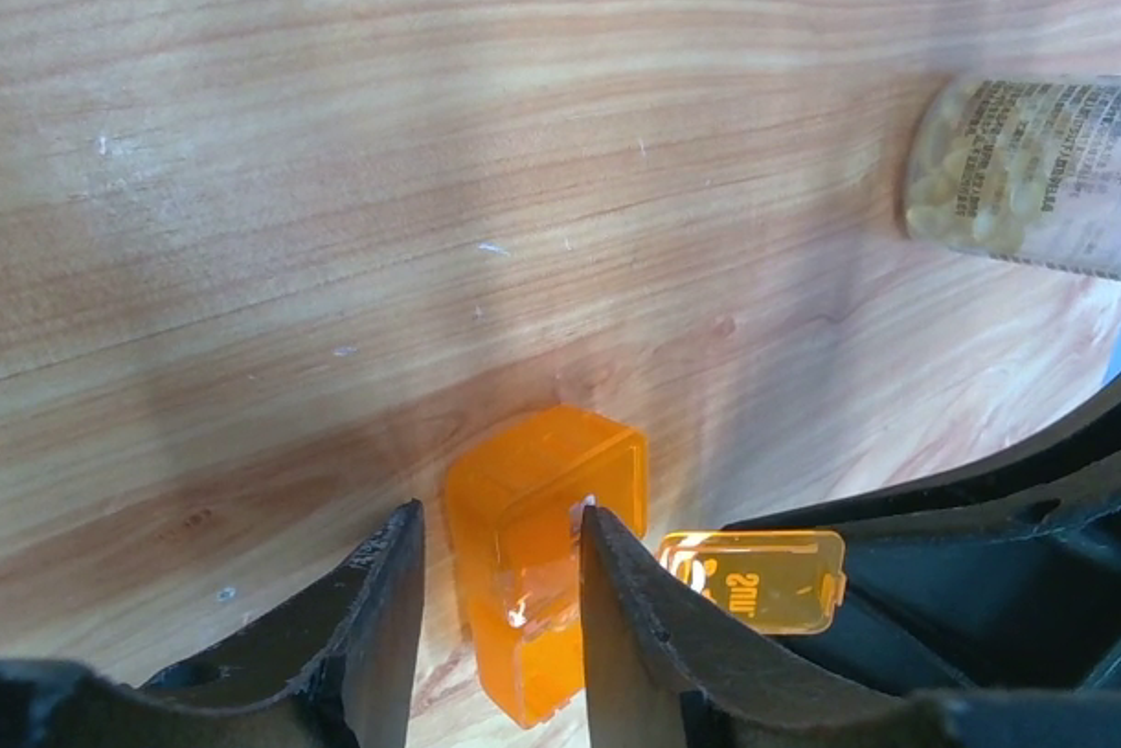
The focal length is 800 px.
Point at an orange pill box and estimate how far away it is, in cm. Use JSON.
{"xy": [550, 464], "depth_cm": 14.6}
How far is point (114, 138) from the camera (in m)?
0.098
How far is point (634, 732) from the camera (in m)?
0.085
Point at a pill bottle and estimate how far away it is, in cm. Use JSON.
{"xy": [1037, 175], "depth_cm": 20.8}
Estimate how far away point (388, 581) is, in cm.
10.5
